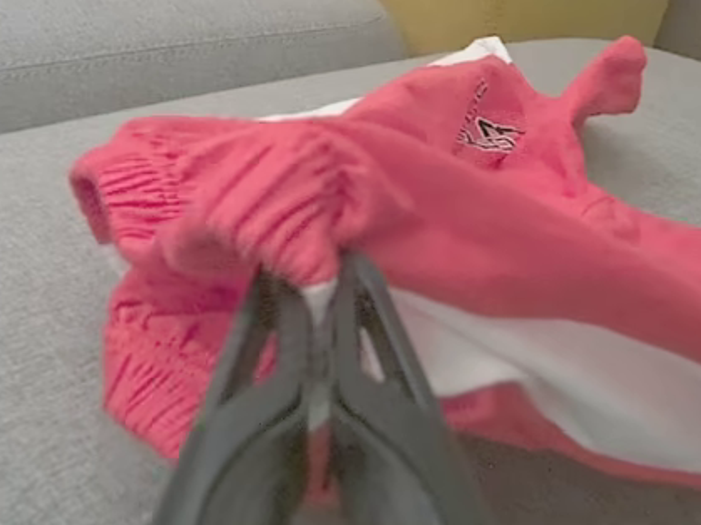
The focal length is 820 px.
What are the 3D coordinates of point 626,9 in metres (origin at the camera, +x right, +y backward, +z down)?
(0.278, -0.824, -0.256)

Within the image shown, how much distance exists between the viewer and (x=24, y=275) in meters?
0.253

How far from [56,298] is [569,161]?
0.201 meters

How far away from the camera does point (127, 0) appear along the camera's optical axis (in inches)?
22.84

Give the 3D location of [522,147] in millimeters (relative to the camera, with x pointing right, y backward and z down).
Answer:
(72, -344, -48)

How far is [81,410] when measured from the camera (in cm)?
20.8

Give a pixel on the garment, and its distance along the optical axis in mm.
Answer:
(583, 243), 143 mm

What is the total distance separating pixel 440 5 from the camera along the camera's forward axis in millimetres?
750

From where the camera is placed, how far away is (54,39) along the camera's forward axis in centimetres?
53.1

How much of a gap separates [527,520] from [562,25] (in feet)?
2.148

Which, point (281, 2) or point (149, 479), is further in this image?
point (281, 2)

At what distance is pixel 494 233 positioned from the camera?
0.138 meters

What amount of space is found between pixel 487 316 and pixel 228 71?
0.508m

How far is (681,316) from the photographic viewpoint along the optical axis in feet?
0.500

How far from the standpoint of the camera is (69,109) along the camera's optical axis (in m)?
0.535

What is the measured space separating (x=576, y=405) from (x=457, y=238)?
0.042 m
